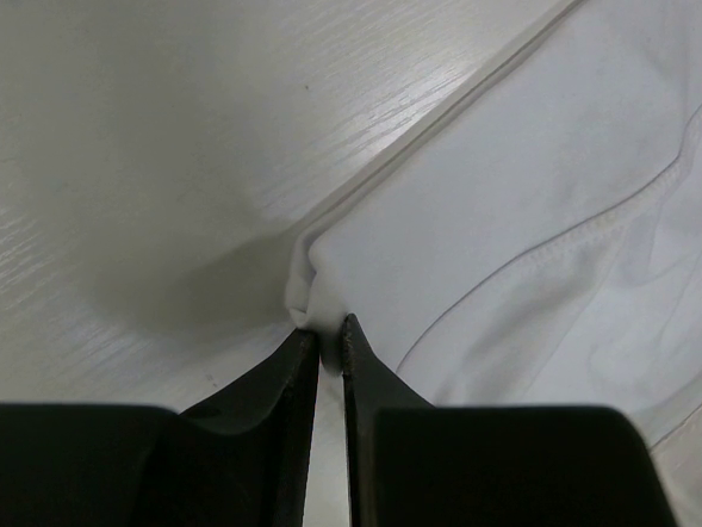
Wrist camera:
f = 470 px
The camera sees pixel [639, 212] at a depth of 8.0 in.
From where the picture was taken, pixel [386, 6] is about 4.7 in away.
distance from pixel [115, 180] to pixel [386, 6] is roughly 3.2 in
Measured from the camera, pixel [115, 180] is 4.3 in away.
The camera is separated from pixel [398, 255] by 6.2 in.
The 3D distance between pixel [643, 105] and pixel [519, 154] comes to 2.3 in.
